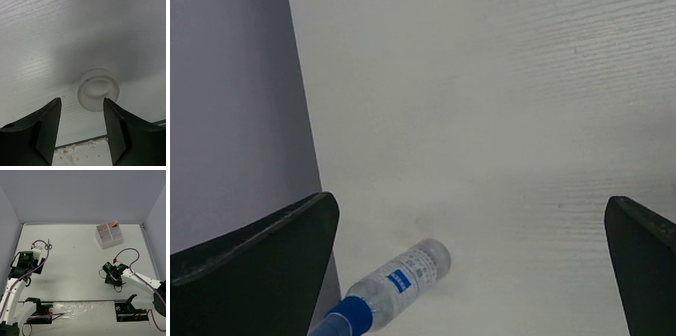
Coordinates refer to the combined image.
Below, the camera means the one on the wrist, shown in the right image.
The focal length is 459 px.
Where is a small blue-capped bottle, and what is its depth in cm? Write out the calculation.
Position in the image: (382, 293)
Endpoints: (358, 281), (386, 324)
Size in the image = √((386 − 358)² + (324 − 281)²) = 51 px
True size ≈ 3.1 cm
Distance from the camera = focal length × true size ÷ size in the image = 459 × 3.1 ÷ 51 = 27.9 cm
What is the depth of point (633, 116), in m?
0.276
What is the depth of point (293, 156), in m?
0.394
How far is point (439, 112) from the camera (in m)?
0.328
